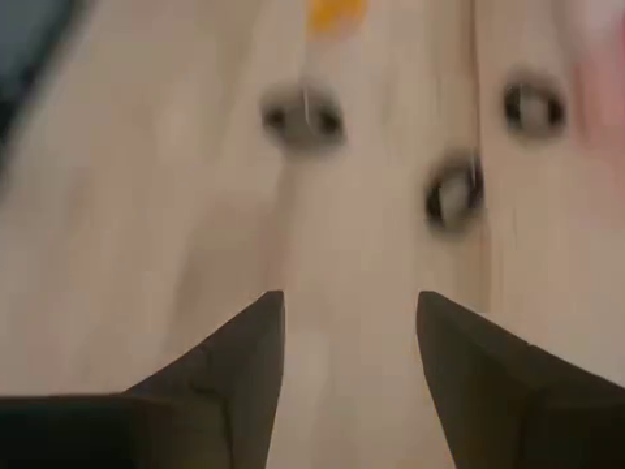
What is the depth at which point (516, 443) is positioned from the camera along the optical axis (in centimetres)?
6.4

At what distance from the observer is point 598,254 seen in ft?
0.874

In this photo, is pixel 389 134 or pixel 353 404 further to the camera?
pixel 389 134

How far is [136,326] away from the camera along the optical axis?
0.250m

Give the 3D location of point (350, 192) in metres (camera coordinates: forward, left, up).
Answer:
(0.289, -0.026, 0.029)

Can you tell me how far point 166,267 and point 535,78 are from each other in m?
0.313

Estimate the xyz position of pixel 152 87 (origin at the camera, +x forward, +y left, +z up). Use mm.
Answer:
(332, 125, 115)

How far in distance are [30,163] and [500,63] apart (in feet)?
1.205

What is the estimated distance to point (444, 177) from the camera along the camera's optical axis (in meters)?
0.290

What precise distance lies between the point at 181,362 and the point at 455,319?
0.054 meters

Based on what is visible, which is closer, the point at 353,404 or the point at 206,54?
the point at 353,404

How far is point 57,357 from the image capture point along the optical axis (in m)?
0.243

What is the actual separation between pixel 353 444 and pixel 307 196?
0.155 meters

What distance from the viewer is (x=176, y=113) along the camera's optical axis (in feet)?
1.051

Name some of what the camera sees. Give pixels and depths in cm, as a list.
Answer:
- black keychains (453, 193): 28.5 cm

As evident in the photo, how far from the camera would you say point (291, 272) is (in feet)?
0.867

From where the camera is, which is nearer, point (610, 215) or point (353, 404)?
point (353, 404)

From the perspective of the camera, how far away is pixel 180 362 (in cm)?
6.7
